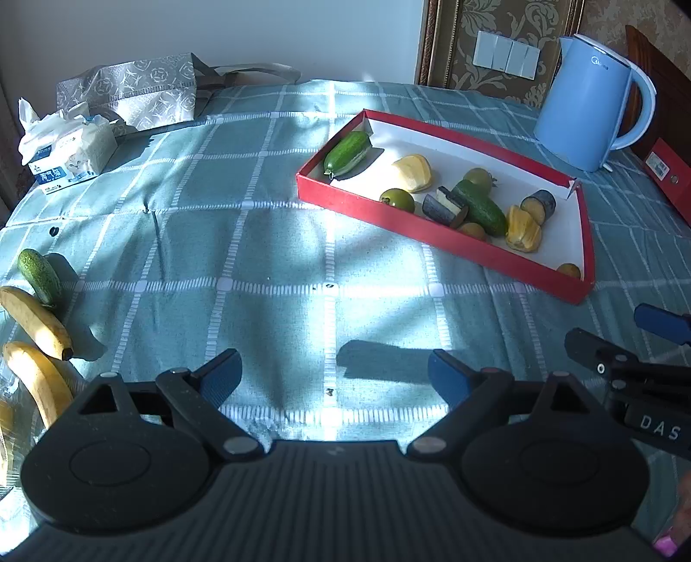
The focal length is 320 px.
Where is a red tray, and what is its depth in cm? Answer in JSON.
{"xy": [452, 153], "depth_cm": 39.0}
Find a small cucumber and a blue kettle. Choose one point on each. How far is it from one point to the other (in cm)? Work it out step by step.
Small cucumber: pixel (349, 153), depth: about 33.7 cm
Blue kettle: pixel (581, 114), depth: about 36.7 cm
Difference across the image: about 41.6 cm
Depth difference = 36.7 - 33.7 = 3.0 cm
Total distance = sqrt(difference across the image^2 + depth difference^2) = sqrt(41.6^2 + 3.0^2) = 41.7 cm
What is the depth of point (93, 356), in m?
0.215
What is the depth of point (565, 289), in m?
0.247
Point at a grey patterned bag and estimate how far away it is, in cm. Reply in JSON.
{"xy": [154, 92], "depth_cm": 40.6}
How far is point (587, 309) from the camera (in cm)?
25.5
